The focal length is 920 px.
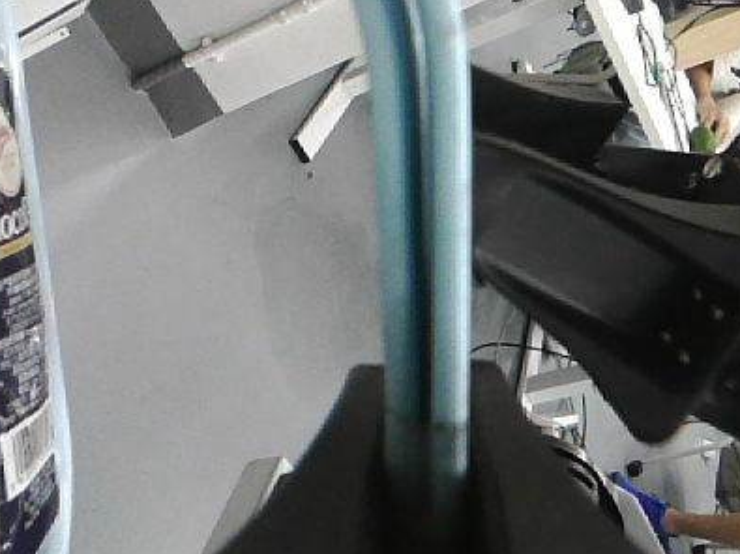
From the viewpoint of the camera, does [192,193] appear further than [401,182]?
Yes

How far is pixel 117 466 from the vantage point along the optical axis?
137.9 centimetres

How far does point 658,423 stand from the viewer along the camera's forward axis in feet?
0.722

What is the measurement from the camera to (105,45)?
1.558m

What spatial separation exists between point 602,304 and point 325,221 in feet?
5.950

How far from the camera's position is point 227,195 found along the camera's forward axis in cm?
174.3

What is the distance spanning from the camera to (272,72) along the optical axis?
5.041 ft

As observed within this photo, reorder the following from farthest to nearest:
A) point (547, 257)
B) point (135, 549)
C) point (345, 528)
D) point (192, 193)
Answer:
point (192, 193)
point (135, 549)
point (547, 257)
point (345, 528)

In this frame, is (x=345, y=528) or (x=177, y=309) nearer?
(x=345, y=528)

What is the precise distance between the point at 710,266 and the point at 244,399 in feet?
4.878

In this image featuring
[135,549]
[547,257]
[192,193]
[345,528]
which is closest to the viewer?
[345,528]

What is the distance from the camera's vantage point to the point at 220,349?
5.332 feet

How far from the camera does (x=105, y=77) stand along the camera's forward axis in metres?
1.541

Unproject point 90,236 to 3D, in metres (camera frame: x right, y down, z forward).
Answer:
(-0.418, -0.062, 1.432)

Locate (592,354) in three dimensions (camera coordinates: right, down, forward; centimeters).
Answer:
(5.3, 1.8, 21.8)

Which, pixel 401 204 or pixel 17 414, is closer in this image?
pixel 401 204

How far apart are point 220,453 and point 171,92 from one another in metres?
0.610

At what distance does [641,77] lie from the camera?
1.680m

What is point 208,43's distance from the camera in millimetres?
1516

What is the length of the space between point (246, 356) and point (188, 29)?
0.578m

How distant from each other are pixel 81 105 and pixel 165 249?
0.267 m

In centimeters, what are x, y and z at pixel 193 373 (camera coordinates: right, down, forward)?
(-28.4, 15.5, 155.5)

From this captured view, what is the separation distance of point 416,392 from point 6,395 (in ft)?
0.593
